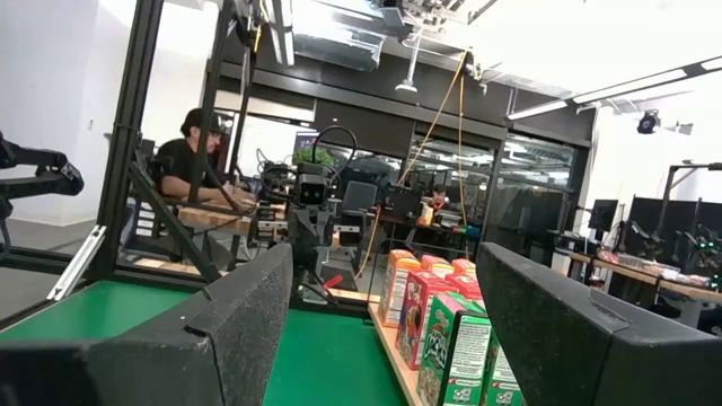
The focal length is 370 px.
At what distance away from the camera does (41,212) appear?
295.2 centimetres

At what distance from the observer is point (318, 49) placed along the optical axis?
4.116 metres

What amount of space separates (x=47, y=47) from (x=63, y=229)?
144.9 centimetres

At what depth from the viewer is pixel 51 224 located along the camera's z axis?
299.7cm

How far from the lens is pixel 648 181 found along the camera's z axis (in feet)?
12.730

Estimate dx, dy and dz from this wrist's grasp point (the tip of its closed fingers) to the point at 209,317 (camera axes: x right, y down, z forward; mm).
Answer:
(-37, 2, -45)

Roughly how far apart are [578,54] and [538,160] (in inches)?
56.38

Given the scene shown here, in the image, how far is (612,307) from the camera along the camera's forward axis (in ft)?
0.222

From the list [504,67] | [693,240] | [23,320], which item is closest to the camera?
[23,320]

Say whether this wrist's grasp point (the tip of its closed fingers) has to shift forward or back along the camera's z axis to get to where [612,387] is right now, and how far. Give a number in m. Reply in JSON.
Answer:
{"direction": "back", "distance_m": 0.051}

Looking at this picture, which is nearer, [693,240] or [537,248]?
[693,240]

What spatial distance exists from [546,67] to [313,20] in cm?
255.5

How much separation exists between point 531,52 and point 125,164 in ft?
13.431

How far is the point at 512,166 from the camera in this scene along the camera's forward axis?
184.27 inches

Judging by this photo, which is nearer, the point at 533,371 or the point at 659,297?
the point at 533,371

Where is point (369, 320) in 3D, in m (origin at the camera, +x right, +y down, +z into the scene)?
(0.019, 0.222, 0.677)

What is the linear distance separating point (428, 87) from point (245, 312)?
479.5 centimetres

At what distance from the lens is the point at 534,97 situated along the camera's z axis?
4732mm

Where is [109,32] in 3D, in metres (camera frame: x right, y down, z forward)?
(-2.149, -1.455, 3.132)

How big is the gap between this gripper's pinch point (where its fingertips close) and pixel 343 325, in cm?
56.6

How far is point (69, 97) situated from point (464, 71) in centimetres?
406.9

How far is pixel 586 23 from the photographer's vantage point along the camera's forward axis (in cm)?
321.2

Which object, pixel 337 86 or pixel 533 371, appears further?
pixel 337 86

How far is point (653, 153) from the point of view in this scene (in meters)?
3.914

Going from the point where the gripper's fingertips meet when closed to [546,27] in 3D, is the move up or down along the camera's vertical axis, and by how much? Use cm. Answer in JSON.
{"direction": "up", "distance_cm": 162.2}

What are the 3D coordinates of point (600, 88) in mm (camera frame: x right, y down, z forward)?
(2674, -1239, 4015)

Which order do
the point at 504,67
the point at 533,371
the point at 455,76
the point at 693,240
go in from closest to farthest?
the point at 533,371
the point at 693,240
the point at 504,67
the point at 455,76
